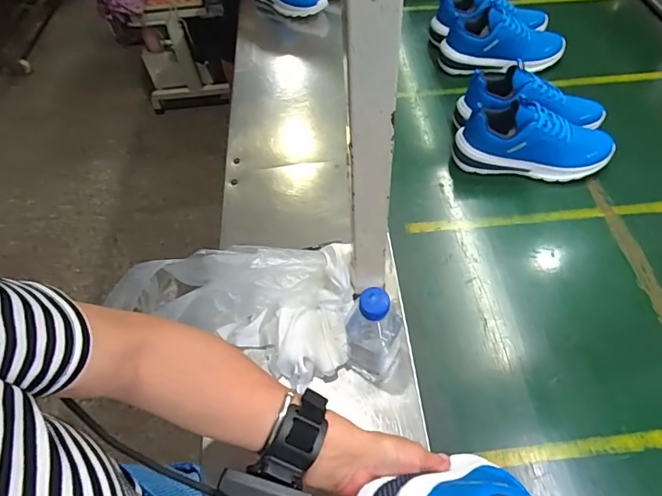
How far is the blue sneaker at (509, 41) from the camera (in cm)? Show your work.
Edges: (437, 45), (565, 41)
Actual size across the view ≈ 26.9 cm
Size in pixels = sqrt((565 - 437)^2 + (45 - 41)^2) = 128 px
Focal length ≈ 450 px
Distance from the camera = focal length * actual size / size in pixels = 450 * 26.9 / 128 = 94.6 cm
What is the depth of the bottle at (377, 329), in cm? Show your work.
Edges: (382, 287), (371, 380)
Actual size across the view ≈ 11.1 cm
Size in pixels = sqrt((382 - 371)^2 + (380 - 287)^2) = 94 px
Distance from the camera = focal length * actual size / size in pixels = 450 * 11.1 / 94 = 53.1 cm
